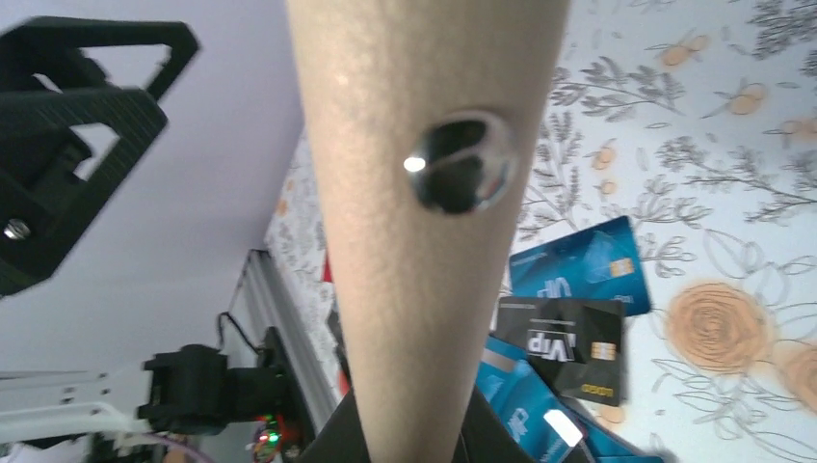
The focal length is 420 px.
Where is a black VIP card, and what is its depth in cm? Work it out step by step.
Position in the image: (566, 330)
Opposite edges: (556, 393), (559, 299)
Size in the image = √((559 − 556)² + (393 − 299)²) = 94 px
Real size ≈ 5.3 cm
Distance from the camera = focal length × real size / size in the image = 420 × 5.3 / 94 = 23.7 cm
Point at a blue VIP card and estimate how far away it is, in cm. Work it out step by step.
Position in the image: (583, 265)
Opposite edges: (512, 293), (640, 263)
Size in the image = √((640 − 512)² + (293 − 263)²) = 131 px
Real size ≈ 8.1 cm
Distance from the camera = focal length × real size / size in the image = 420 × 8.1 / 131 = 26.0 cm
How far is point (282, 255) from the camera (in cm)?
63.2
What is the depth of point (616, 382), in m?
0.210
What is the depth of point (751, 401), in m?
0.169
